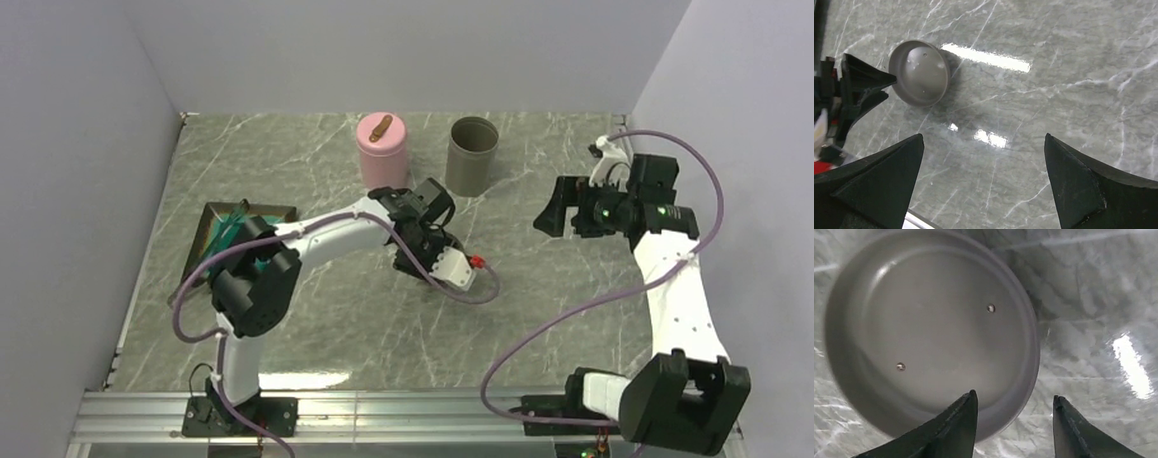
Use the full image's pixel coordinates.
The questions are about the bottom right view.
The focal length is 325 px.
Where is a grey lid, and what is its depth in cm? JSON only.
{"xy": [930, 328], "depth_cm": 18.8}
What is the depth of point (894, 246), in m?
0.159
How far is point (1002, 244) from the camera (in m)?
0.158
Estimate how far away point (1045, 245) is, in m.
0.155
